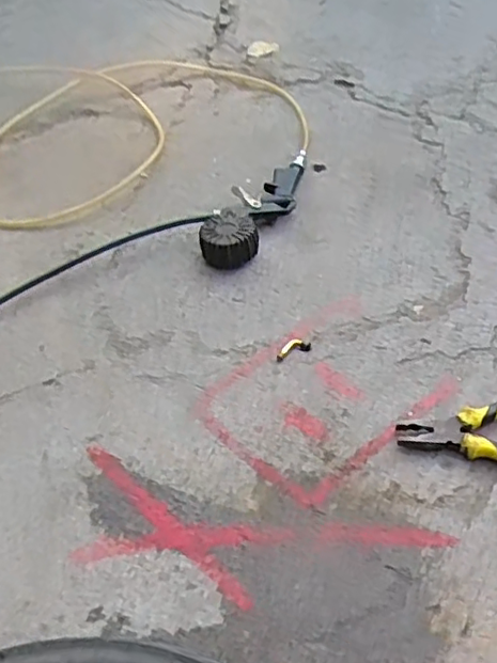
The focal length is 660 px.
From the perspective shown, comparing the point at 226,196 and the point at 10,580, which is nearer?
the point at 10,580

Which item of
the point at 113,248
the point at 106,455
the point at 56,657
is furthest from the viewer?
the point at 113,248

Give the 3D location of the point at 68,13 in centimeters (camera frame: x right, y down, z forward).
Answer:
(-33.7, -60.2, 140.1)

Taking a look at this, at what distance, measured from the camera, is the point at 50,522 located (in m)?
0.63

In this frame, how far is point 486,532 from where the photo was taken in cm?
58.2

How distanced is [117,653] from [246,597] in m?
0.18

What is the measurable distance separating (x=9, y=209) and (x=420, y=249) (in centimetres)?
56.6

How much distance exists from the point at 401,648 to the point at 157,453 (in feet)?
0.99

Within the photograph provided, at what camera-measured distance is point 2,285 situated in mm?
855

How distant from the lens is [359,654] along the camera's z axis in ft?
1.69

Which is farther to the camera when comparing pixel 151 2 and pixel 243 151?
pixel 151 2

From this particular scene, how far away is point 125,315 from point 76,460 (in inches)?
7.97

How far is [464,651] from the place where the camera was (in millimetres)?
512

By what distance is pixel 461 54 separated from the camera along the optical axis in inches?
46.19

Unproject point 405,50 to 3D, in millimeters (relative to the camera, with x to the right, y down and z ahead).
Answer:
(276, -481, 1198)

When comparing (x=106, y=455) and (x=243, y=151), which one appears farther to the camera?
(x=243, y=151)

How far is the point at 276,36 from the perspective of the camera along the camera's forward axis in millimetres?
1279

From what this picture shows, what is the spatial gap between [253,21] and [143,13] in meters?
0.22

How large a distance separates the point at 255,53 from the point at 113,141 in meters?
0.33

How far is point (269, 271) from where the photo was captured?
0.85m

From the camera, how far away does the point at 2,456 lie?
685mm

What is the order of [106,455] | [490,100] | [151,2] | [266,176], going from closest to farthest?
[106,455]
[266,176]
[490,100]
[151,2]

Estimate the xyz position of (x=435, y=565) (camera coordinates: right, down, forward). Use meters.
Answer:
(0.168, 0.211, 0.565)
